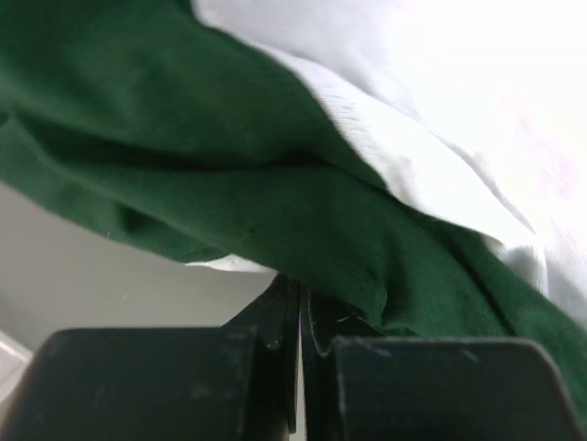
[INFO] viewer distance to the surface at (531, 135): 10.6 centimeters
[INFO] the surface at (255, 401) depth value: 4.0 centimeters
[INFO] farthest of the surface at (326, 329) and the surface at (399, 84): the surface at (399, 84)
[INFO] the surface at (175, 125) depth estimate: 11.2 centimeters
[INFO] camera depth of the surface at (128, 262): 16.0 centimeters
[INFO] distance from camera to the surface at (160, 151): 11.7 centimeters
